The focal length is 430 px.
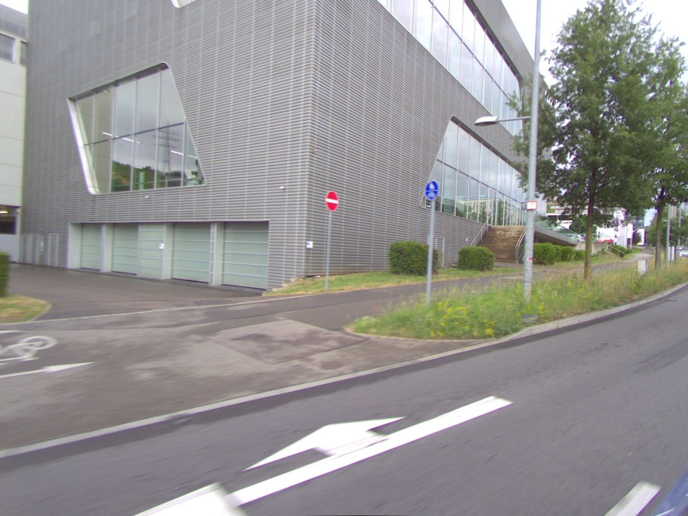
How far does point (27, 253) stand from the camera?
33.4 m

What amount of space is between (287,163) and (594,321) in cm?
1248

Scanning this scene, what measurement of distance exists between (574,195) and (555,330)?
968 cm

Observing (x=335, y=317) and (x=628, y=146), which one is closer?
(x=335, y=317)

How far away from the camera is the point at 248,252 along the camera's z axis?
20061 mm

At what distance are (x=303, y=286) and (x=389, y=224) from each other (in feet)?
27.7

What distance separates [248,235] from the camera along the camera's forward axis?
2012 cm

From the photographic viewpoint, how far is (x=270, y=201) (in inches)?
722

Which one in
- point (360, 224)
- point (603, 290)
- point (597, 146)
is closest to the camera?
point (603, 290)

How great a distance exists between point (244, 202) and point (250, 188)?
26.6 inches

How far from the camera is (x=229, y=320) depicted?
26.3 ft

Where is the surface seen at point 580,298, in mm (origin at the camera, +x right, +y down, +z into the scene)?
(6275, 1022, 11083)

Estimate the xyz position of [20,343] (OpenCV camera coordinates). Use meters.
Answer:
(-4.53, 1.16, 6.20)

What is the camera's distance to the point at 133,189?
2458 cm

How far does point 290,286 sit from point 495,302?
869cm

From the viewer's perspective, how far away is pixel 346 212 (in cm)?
1926

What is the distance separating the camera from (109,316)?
8.10m

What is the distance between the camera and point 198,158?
21.0 meters

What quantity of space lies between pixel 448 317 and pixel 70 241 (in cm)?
2980

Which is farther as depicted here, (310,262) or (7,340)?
(310,262)

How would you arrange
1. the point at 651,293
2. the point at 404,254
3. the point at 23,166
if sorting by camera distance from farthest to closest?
the point at 23,166, the point at 404,254, the point at 651,293

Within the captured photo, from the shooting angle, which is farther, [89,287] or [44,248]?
[44,248]

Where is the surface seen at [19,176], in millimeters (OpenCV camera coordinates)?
(-25319, -6097, 34291)
